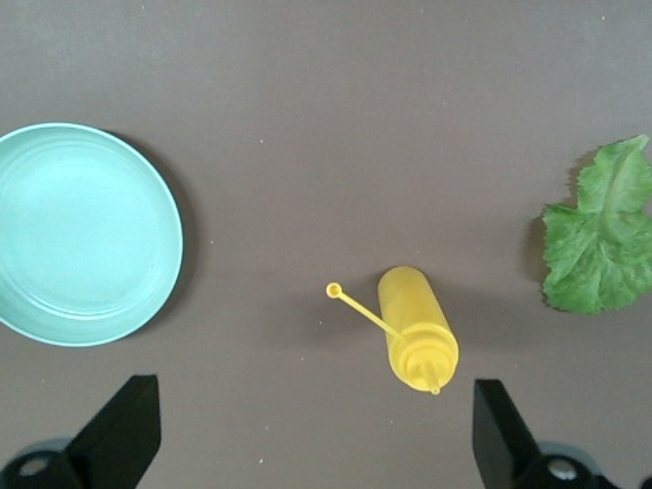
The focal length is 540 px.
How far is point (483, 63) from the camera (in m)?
0.466
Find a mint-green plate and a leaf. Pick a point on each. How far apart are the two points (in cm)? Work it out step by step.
Mint-green plate: at (65, 220), depth ~ 47.7 cm
Leaf: at (604, 243), depth ~ 48.0 cm
Gap across the image ~ 48.4 cm
Depth gap = 48.0 - 47.7 = 0.3 cm
Total distance = sqrt(gap across the image**2 + depth gap**2) = sqrt(48.4**2 + 0.3**2) = 48.4 cm
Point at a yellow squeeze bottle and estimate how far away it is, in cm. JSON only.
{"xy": [422, 345], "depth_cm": 35.3}
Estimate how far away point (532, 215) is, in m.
0.490
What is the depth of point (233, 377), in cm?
51.0
